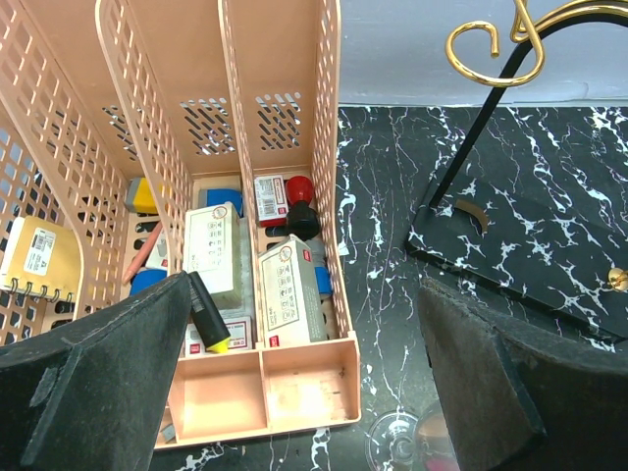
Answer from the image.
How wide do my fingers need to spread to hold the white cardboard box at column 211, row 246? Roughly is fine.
It measures about 60 millimetres.
